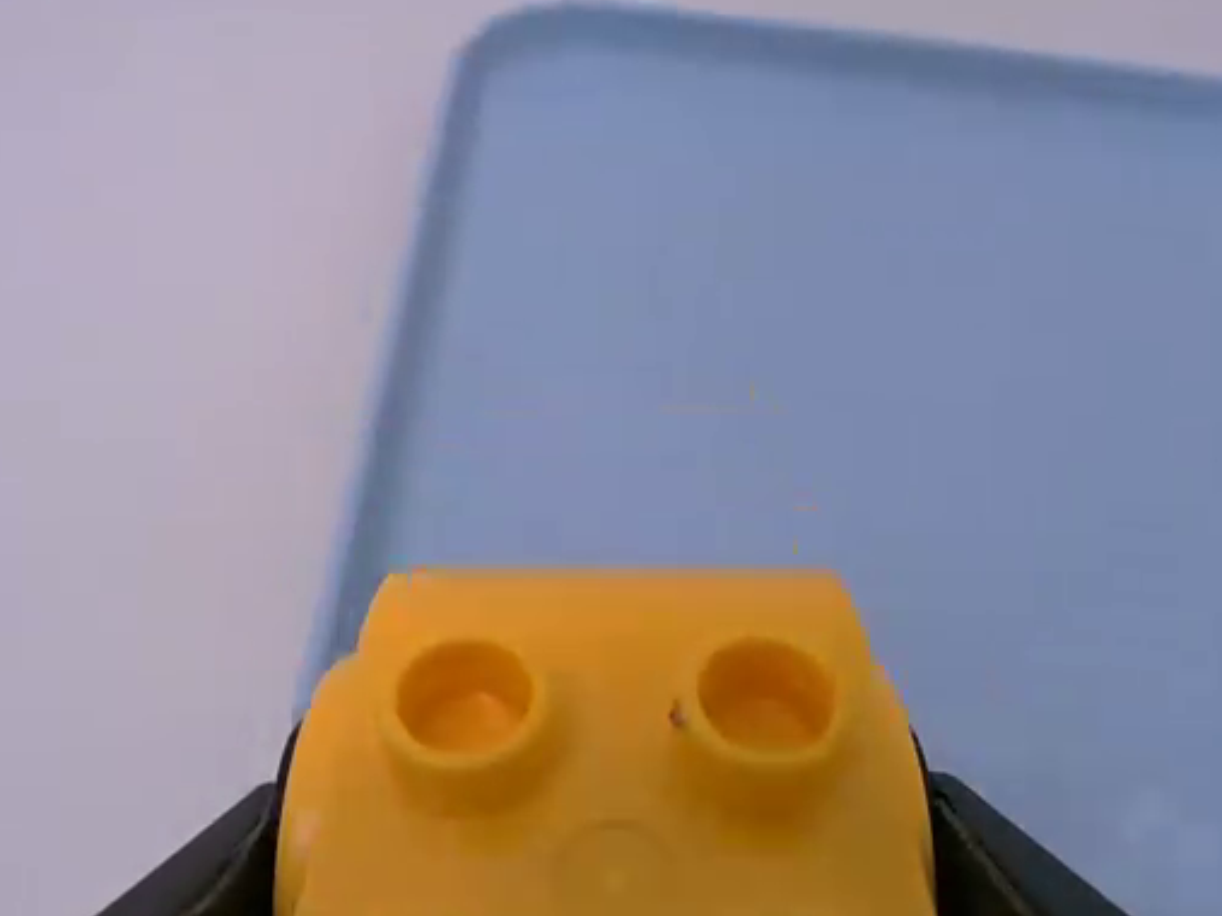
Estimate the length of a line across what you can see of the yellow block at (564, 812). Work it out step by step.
Real span ≈ 5.3 cm
Opposite edges: (283, 812), (926, 812)
Apparent span = 926 − 283 = 643 px
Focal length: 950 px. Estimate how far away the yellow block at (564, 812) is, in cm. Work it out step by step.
Distance = focal length × real span / apparent span = 950 × 5.3 / 643 = 7.8 cm
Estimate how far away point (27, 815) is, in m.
0.14
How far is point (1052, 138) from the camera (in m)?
0.25
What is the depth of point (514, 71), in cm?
25.0
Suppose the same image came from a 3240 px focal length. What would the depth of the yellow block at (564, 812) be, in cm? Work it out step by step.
Distance = focal length × real span / apparent span = 3240 × 5.3 / 643 = 26.7 cm
